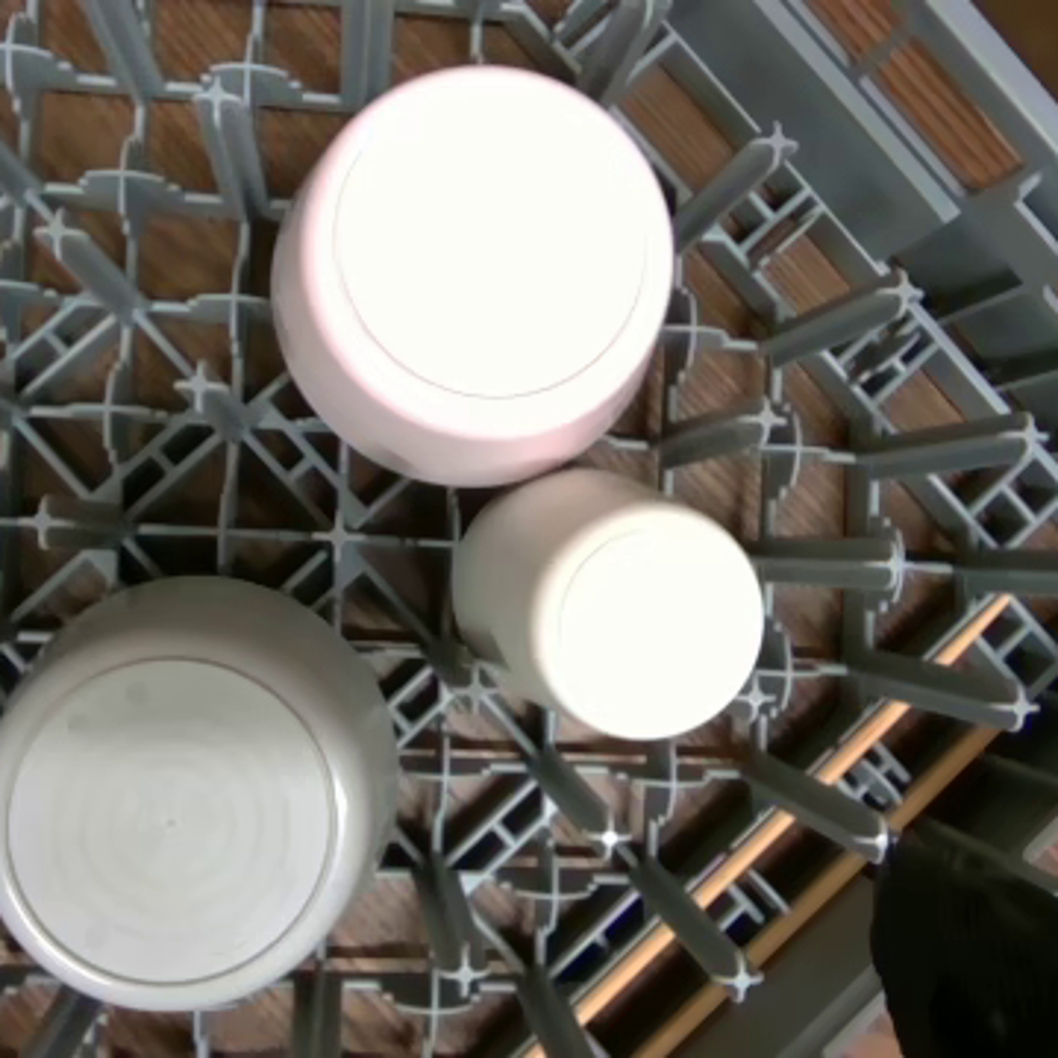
Does the pinkish-white bowl at <477, 271> have a width larger than 3 inches? yes
With the gripper opened to 10 inches, will the grey bowl at <189, 833> fit between the fingers? yes
Is the small white cup small enough across to fit a 4 inches opening? yes
Compute the norm of the vector from the small white cup at <612, 601> to the pinkish-white bowl at <477, 271>. Straight line: 3.5 inches.
